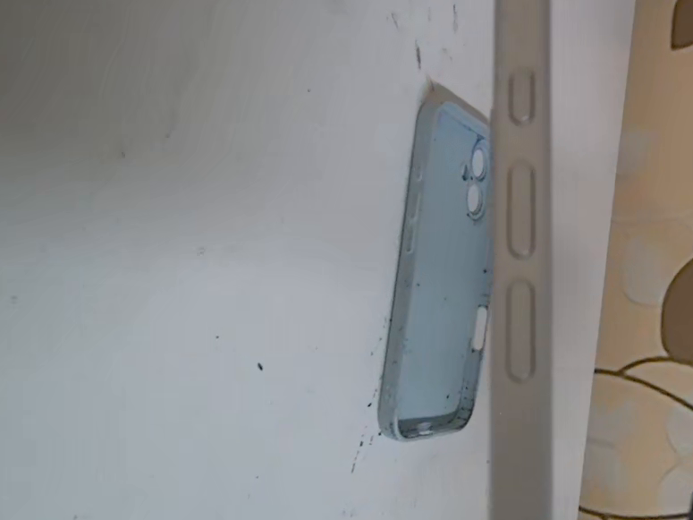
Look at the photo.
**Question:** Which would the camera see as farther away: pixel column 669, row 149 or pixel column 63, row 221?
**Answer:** pixel column 669, row 149

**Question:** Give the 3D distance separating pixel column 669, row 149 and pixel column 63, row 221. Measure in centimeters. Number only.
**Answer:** 55.0

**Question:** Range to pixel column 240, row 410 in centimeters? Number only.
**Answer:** 21.6

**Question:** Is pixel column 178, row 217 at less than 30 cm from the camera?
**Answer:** yes

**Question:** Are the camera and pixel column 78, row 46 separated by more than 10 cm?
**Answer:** yes

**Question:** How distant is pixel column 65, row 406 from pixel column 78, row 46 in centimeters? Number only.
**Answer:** 8.3

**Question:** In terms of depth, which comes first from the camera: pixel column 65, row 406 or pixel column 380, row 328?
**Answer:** pixel column 65, row 406

